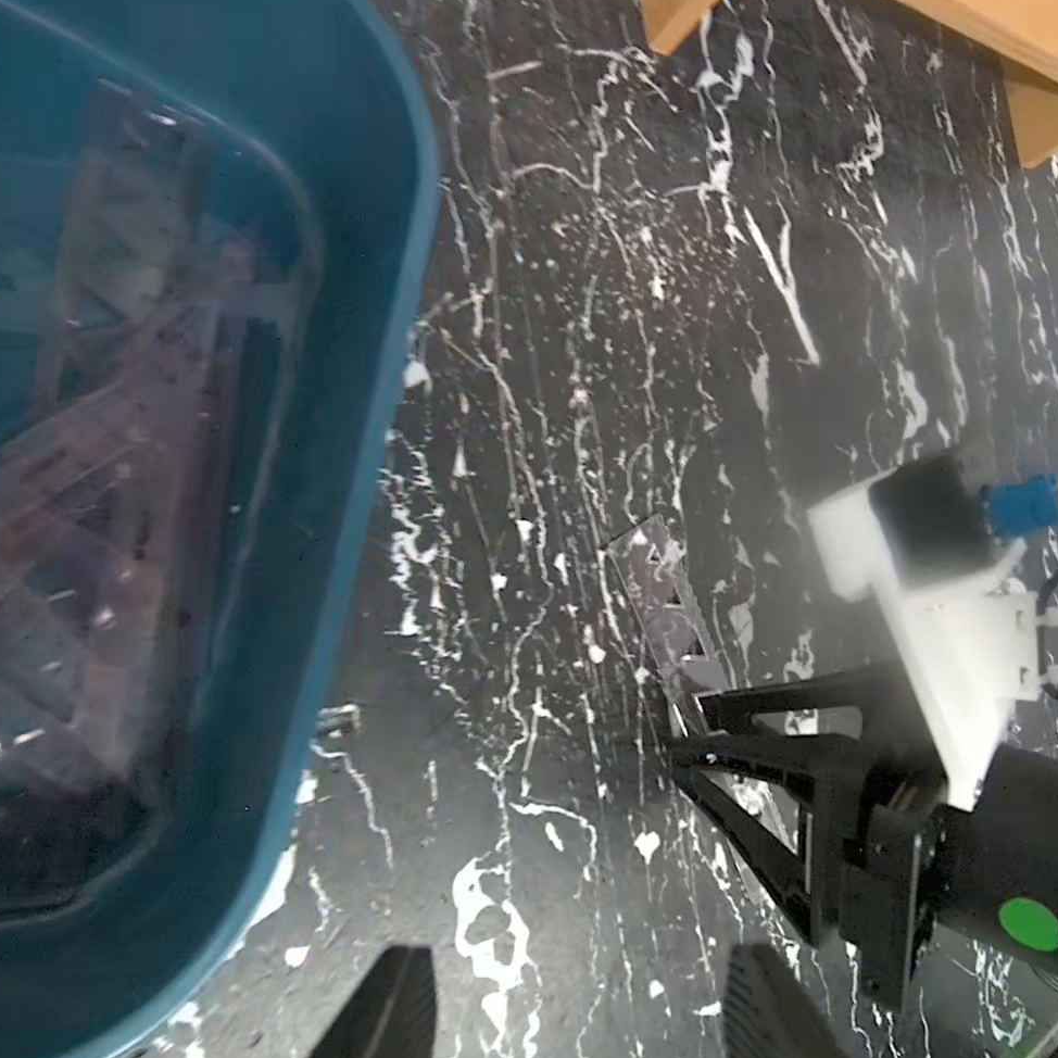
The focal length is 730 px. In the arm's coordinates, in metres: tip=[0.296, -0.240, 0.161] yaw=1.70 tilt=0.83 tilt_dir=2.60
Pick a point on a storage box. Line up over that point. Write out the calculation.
Storage box: at (291, 726)
Where the gripper would land: (300, 819)
Gap right in the image ≈ -0.019 m
Gap up in the image ≈ 0.029 m
Image right, in the arm's axes = (cos(yaw), sin(yaw)) = (cos(1.70), sin(1.70)) = (-0.129, 0.992)
Image up, in the arm's axes = (-sin(yaw), cos(yaw)) = (-0.992, -0.129)
Move = gap right × image right + gap up × image up = -0.019 × (-0.129, 0.992) + 0.029 × (-0.992, -0.129) = (-0.026, -0.023) m
Target = tip + move = (0.296, -0.240) + (-0.026, -0.023) = (0.270, -0.263) m
Distance to move = √((-0.026)² + (-0.023)²) = 0.035 m
Already lined up (within 0.02 m)? 0.035 ≥ 0.02, so no
